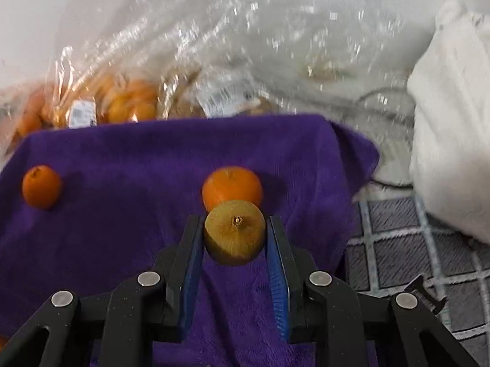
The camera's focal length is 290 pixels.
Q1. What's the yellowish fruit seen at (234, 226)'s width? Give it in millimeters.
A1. 24 mm.

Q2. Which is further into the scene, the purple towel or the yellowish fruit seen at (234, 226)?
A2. The purple towel.

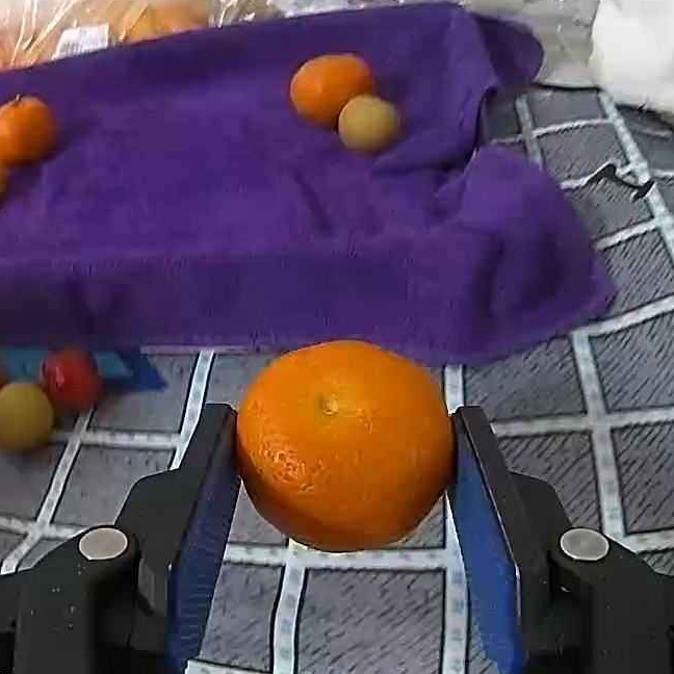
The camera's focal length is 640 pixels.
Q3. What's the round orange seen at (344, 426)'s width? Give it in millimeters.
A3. 37 mm.

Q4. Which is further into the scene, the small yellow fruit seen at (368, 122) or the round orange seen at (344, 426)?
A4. The small yellow fruit.

